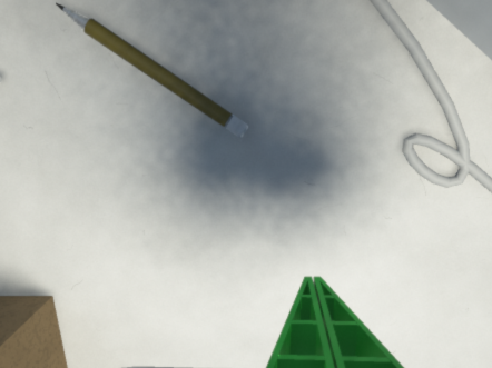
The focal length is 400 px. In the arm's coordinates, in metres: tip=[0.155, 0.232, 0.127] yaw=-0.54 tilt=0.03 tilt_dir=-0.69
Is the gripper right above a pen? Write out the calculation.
Pen: pixel (157, 72)
Going straight down, the gripper lands at: (296, 227)
Error right in the picture ≈ -0.065 m
Error up in the picture ≈ 0.074 m
Picture right, in the arm's axes = (cos(yaw), sin(yaw)) = (cos(-0.54), sin(-0.54)) = (0.858, -0.514)
Picture up, in the arm's axes = (-sin(yaw), cos(yaw)) = (0.514, 0.858)
Move = error right × picture right + error up × picture up = -0.065 × (0.858, -0.514) + 0.074 × (0.514, 0.858) = (-0.018, 0.097) m
New position = tip + move = (0.155, 0.232) + (-0.018, 0.097) = (0.137, 0.329) m
Length of the move = √((-0.018)² + 0.097²) = 0.099 m
Lined up (within 0.02 m)? 0.099 ≥ 0.02, so no
